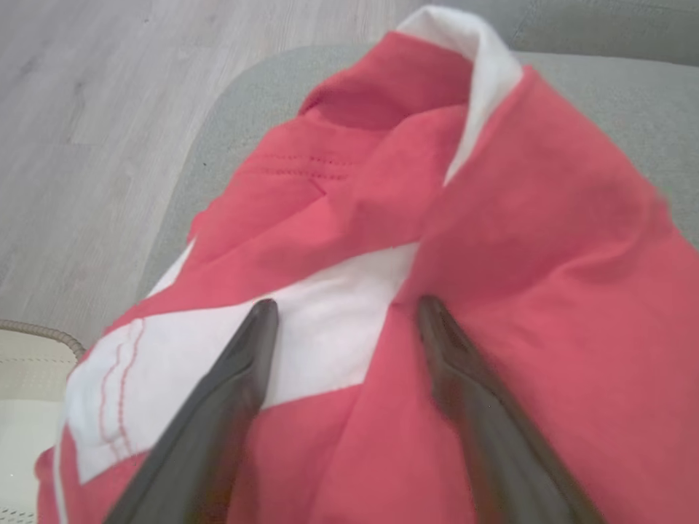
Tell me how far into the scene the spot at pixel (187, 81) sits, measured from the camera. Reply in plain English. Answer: The image puts the spot at pixel (187, 81) at a depth of 745 mm.
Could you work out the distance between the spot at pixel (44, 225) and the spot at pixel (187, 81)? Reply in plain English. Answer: A straight line from the spot at pixel (44, 225) to the spot at pixel (187, 81) would be 405 mm long.
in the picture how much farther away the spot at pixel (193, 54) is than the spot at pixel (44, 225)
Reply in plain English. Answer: The distance from the camera to the spot at pixel (193, 54) exceeds that to the spot at pixel (44, 225) by 181 mm.
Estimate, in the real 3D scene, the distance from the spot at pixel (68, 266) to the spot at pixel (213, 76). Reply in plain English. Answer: The spot at pixel (213, 76) lies at a distance from the spot at pixel (68, 266) of about 483 mm.
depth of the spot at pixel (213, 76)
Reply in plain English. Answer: The distance between the camera and the spot at pixel (213, 76) comes out to 749 mm.
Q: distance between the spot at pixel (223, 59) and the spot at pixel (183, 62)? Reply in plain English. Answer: A string stretched from the spot at pixel (223, 59) to the spot at pixel (183, 62) would measure 91 mm.
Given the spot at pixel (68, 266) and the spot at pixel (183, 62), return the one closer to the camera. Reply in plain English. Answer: Between the spot at pixel (68, 266) and the spot at pixel (183, 62), the one more in the foreground is the spot at pixel (68, 266).
